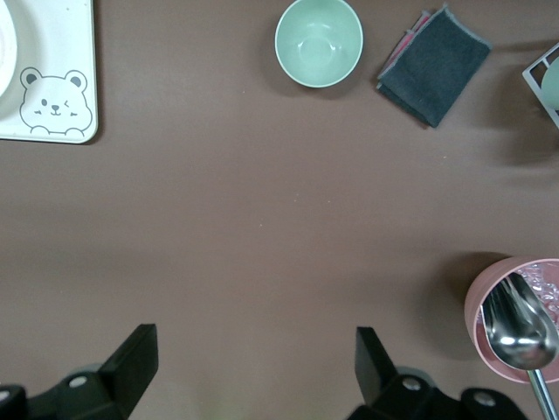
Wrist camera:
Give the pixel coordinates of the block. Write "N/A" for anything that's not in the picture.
N/A
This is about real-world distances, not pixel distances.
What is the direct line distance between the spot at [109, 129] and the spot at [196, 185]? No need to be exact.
approx. 0.16 meters
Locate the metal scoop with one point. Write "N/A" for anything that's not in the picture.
[523, 328]
